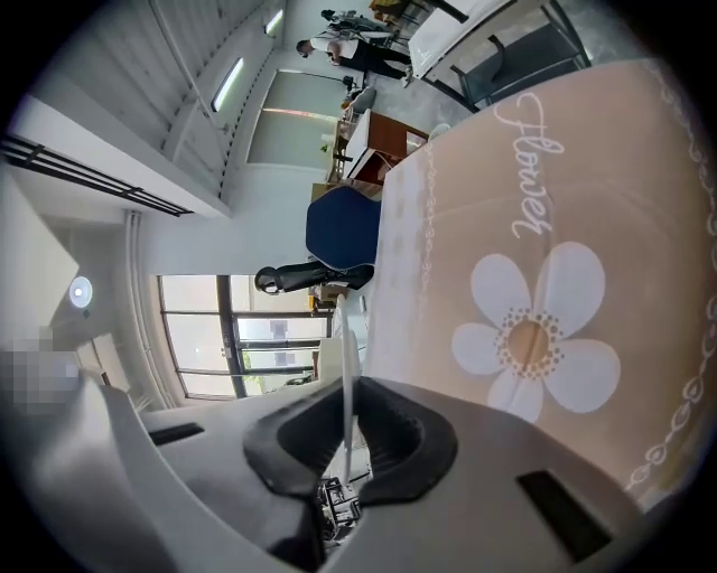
Of point column 221, row 262 and point column 282, row 318, the one in front from the camera's view is point column 221, row 262.
Judging by eye, point column 411, row 350 is 0.9 ft from the camera.
In camera coordinates, point column 255, row 203 has a depth of 9.5 ft.
From where the picture was taken, point column 270, row 224 is about 10.1 ft away.
Straight-line distance, point column 297, row 168 to point column 255, row 203: 3.8 ft.
Looking through the camera, point column 241, row 289 is about 11.1 ft away.
In this image, the depth of point column 297, row 168 is roughly 9.9 ft.
